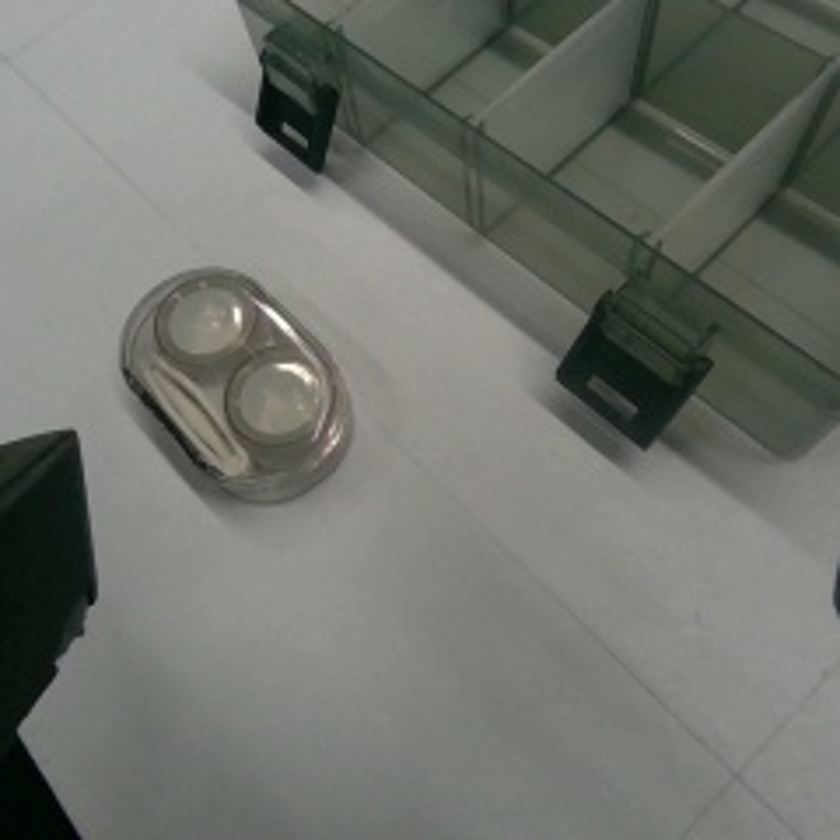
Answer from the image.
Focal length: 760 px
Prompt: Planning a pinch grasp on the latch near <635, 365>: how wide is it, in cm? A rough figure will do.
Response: 3 cm

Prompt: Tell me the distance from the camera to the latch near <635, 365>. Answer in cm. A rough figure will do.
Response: 16 cm

